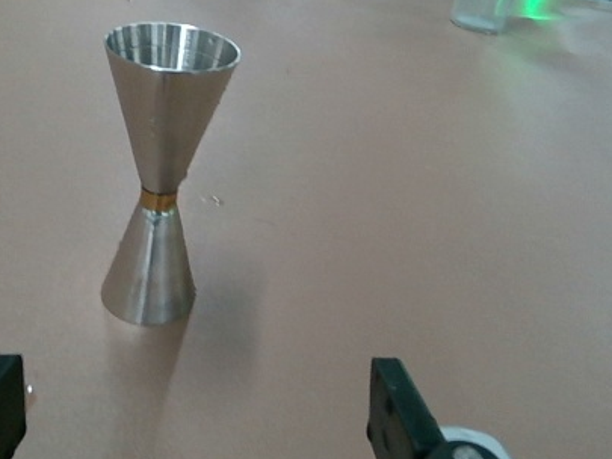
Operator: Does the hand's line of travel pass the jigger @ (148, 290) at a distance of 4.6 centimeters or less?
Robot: yes
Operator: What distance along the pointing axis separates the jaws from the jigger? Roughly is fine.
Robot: 7 centimeters
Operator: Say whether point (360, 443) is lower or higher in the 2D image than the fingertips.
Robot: lower
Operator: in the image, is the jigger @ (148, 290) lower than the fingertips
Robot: no
